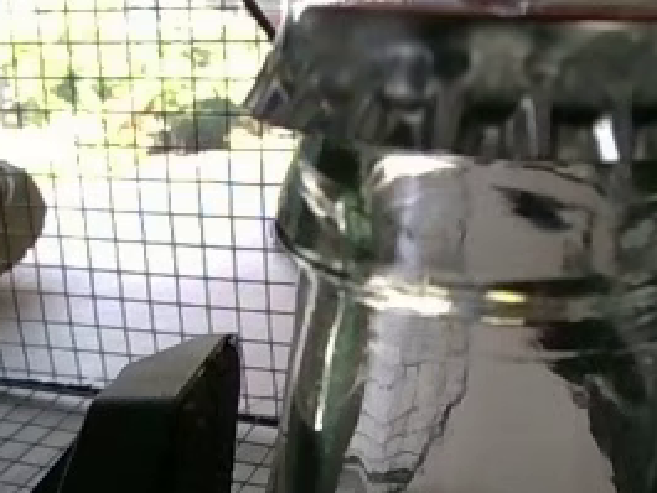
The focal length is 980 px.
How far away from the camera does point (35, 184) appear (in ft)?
1.740

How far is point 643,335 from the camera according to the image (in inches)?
2.68

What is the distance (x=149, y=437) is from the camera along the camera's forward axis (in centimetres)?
7.4

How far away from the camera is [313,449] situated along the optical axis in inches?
2.88

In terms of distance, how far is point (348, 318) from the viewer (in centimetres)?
7.4
